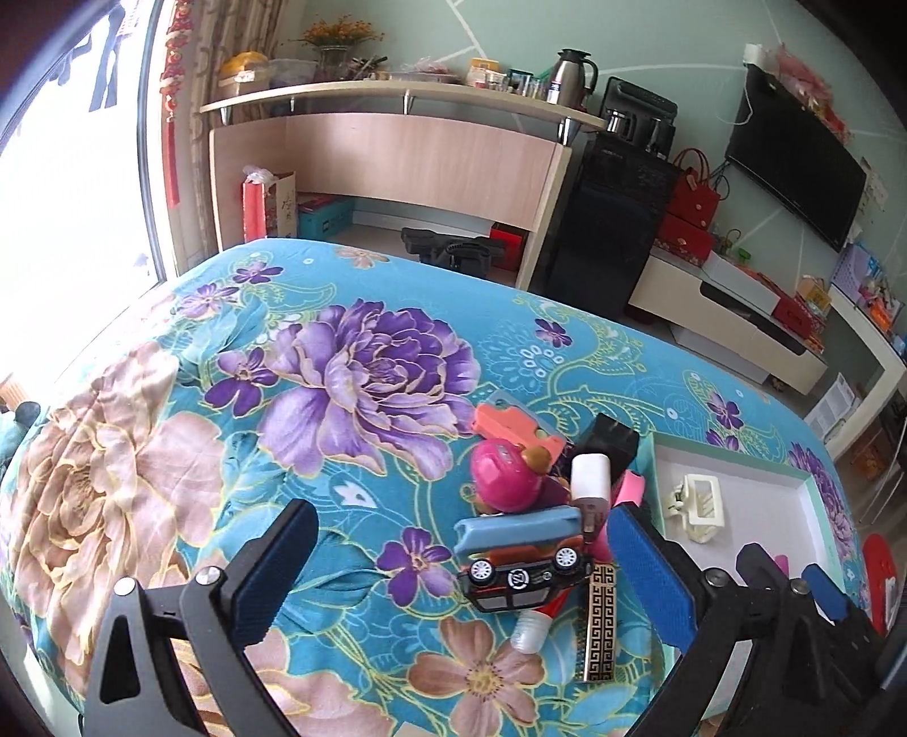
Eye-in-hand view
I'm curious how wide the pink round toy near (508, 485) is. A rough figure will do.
4 cm
